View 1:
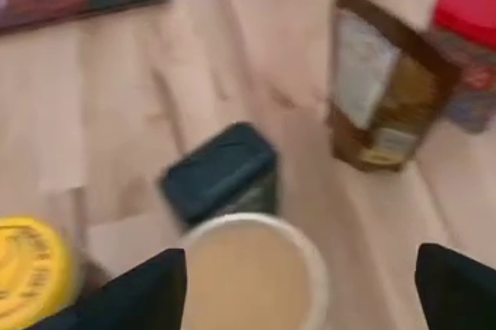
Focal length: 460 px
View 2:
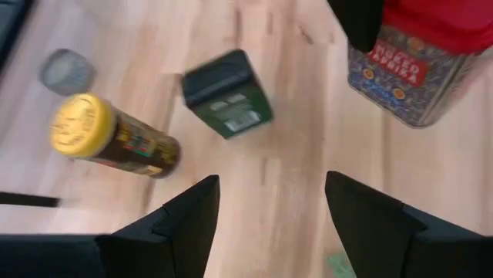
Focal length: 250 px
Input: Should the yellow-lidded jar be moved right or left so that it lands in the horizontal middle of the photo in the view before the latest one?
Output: Right
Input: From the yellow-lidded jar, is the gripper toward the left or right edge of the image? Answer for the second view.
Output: Right
